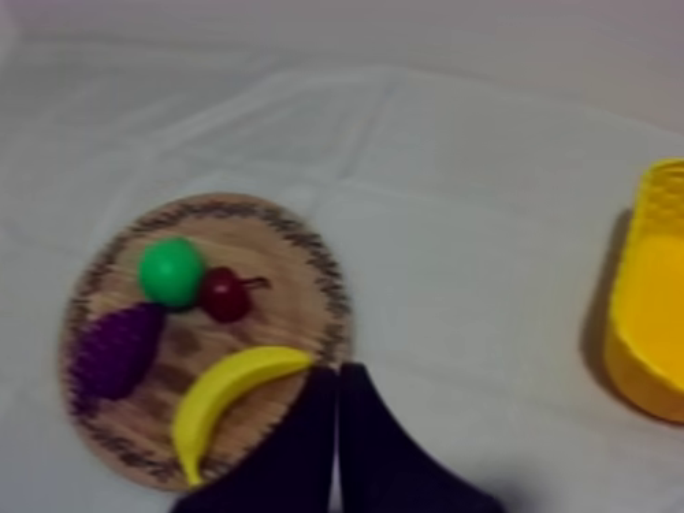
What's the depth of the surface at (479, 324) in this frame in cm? about 46.4 cm
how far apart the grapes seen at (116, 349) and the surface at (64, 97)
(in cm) about 48.5 cm
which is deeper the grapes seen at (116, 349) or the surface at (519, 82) the surface at (519, 82)
